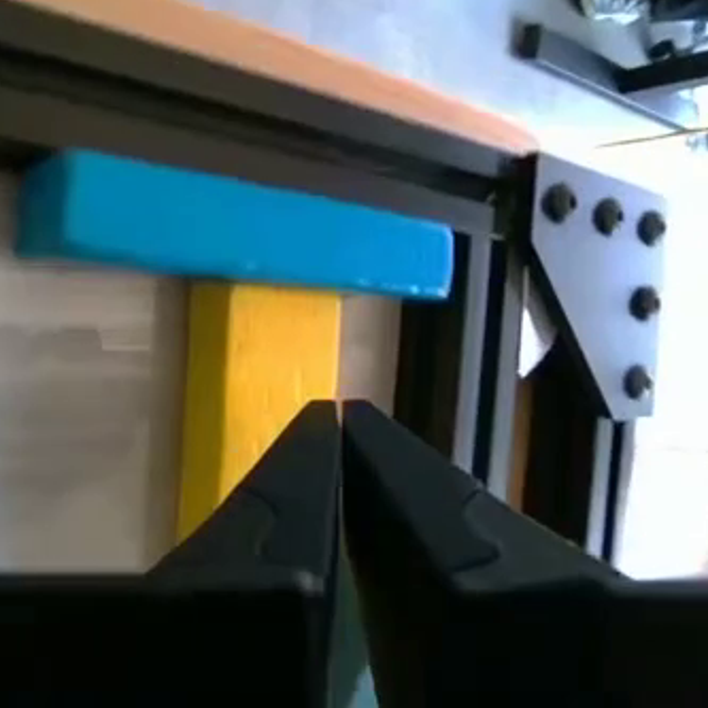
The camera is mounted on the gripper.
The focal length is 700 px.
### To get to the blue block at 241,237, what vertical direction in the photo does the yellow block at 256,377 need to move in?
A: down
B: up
B: up

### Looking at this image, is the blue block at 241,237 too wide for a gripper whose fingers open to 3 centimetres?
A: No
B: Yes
A: No

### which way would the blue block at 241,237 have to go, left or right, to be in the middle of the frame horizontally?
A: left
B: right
B: right

